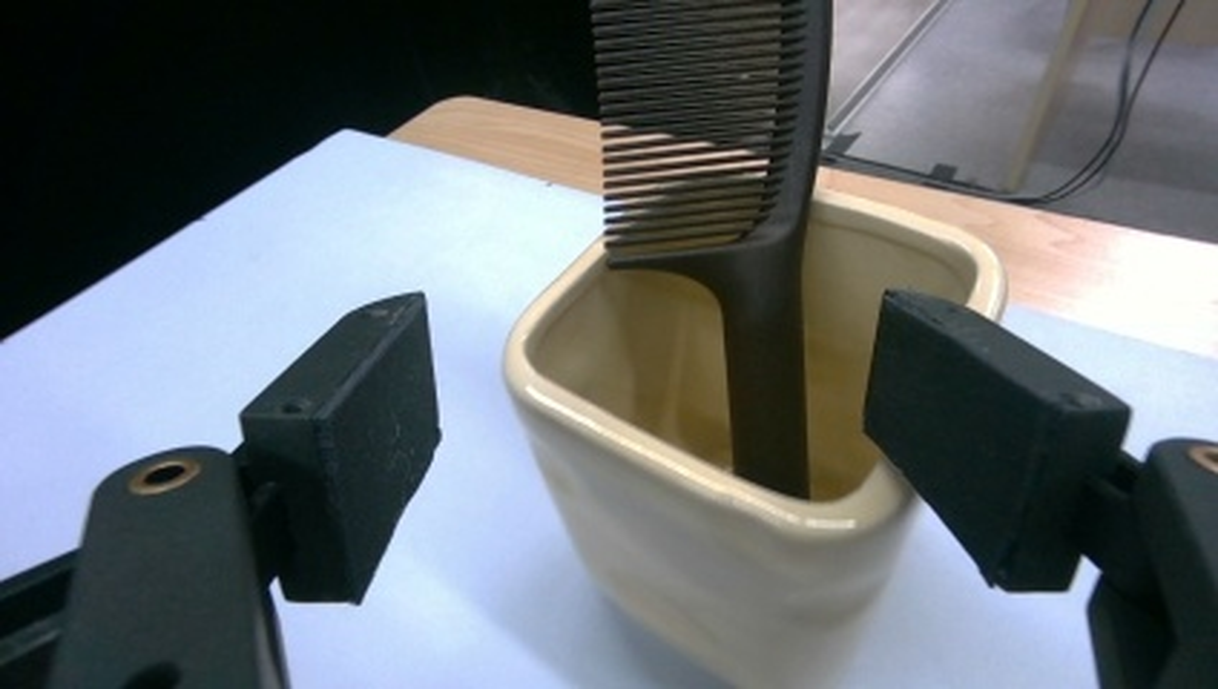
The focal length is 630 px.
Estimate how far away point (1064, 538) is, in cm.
7.3
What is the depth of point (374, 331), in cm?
8.7
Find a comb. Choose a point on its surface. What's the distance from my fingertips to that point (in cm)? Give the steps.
Where the fingertips would meet: pixel (657, 380), depth: about 11.2 cm
Comb: pixel (716, 159), depth: about 13.4 cm
Forward = object depth - fingertip depth = 13.4 - 11.2 = 2.2 cm
Right of the fingertips: about 1.4 cm
Down from the fingertips: about -4.6 cm
Distance = sqrt(forward^2 + right^2 + down^2) = sqrt(2.2^2 + 1.4^2 + (-4.6)^2) = 5.3 cm
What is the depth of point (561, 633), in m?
0.20
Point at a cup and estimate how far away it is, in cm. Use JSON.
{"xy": [676, 503], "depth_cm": 10.6}
